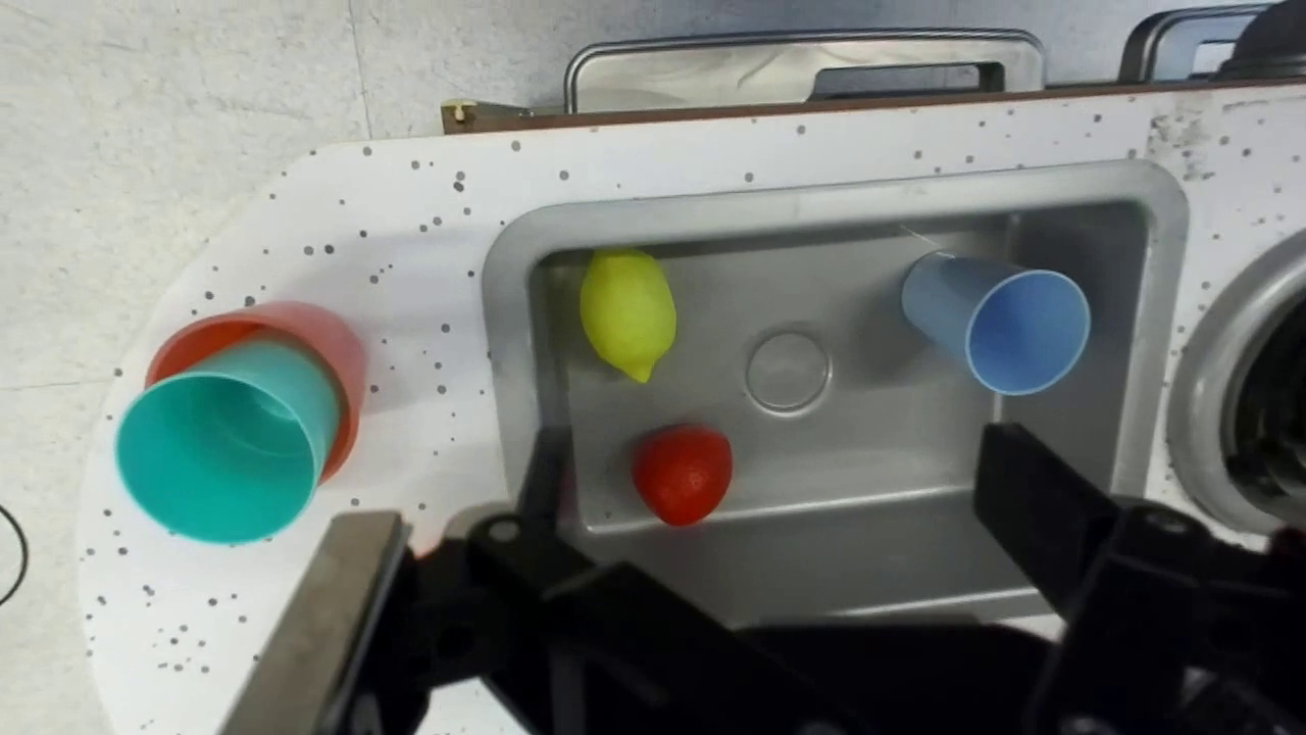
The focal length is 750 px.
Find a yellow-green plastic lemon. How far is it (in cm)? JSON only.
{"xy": [629, 311], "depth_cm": 28.2}
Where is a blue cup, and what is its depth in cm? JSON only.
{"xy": [995, 323], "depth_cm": 29.5}
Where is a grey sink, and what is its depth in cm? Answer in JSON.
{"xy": [856, 429], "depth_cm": 35.3}
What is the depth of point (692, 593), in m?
0.311
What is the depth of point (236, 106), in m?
0.729
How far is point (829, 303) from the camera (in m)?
0.334
